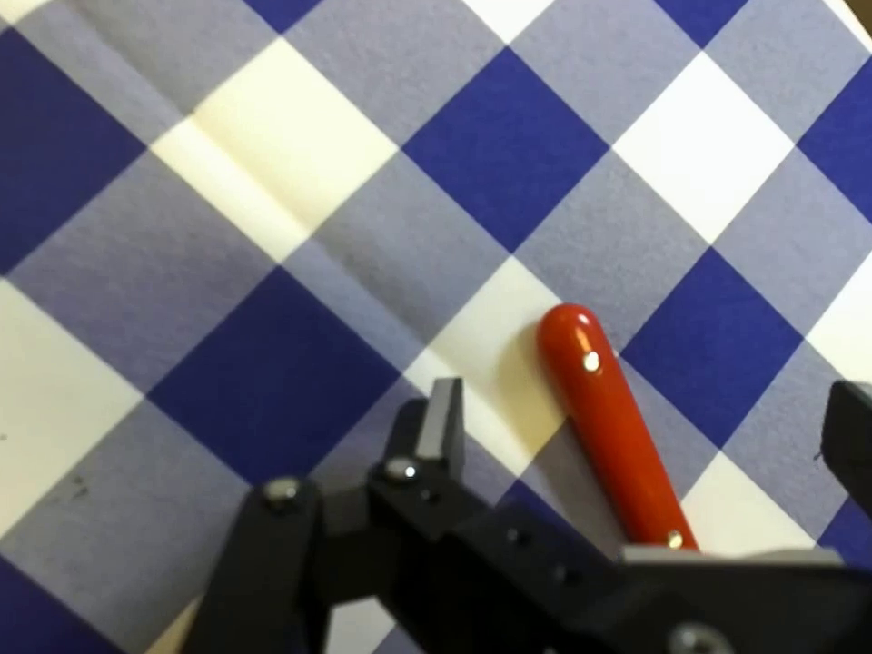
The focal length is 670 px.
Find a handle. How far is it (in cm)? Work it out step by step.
Position in the image: (578, 357)
Edge pixels: (584, 448), (642, 419)
Apparent size = sqrt((642 - 584)**2 + (448 - 419)**2) = 65 px
True size ~ 1.7 cm
Distance = focal length * true size / apparent size = 670 * 1.7 / 65 = 17.5 cm
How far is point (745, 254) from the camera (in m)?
0.198
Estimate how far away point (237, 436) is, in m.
0.161
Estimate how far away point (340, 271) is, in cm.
17.0
